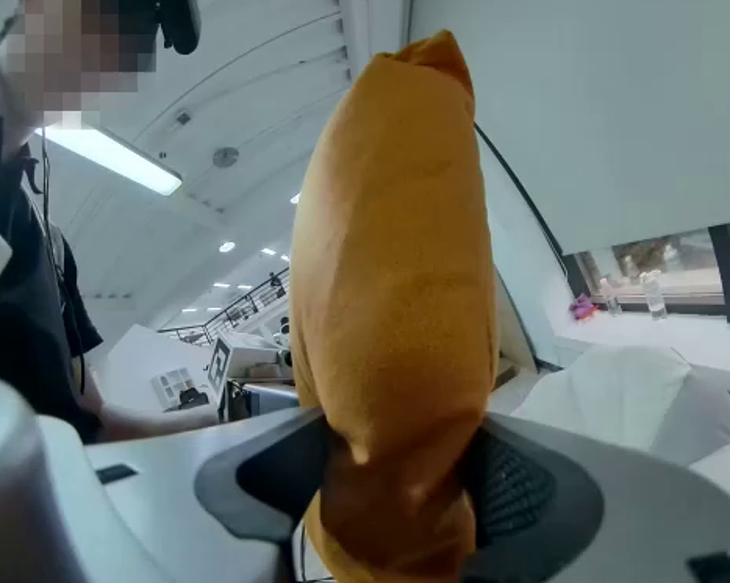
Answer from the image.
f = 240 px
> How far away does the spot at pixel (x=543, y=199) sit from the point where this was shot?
Approximately 108.1 centimeters.
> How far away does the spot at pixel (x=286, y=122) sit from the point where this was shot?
Approximately 193.7 centimeters.
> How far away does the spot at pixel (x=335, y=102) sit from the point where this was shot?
Approximately 196.5 centimeters.
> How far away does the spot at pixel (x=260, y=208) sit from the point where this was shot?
Approximately 265.0 centimeters.
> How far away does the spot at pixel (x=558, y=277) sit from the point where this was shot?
Approximately 118.4 centimeters.
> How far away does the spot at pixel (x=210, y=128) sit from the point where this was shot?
Approximately 154.4 centimeters.
